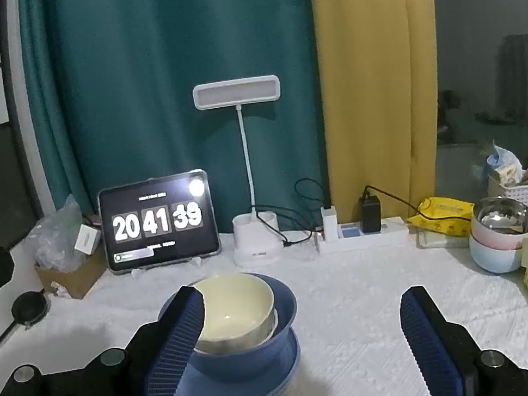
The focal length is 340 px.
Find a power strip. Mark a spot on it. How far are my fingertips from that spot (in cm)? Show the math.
Where the fingertips would meet: pixel (305, 292), depth ≈ 12.9 cm
Power strip: pixel (395, 231), depth ≈ 66.2 cm
Ahead = object depth - fingertip depth = 66.2 - 12.9 = 53.3 cm
Right of the fingertips ≈ 18.7 cm
Down from the fingertips ≈ 2.8 cm
Straight-line distance = √(ahead² + right² + down²) = √(53.3² + 18.7² + 2.8²) = 56.6 cm
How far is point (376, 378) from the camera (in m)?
0.366
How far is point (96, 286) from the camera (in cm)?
58.4
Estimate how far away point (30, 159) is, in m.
0.563
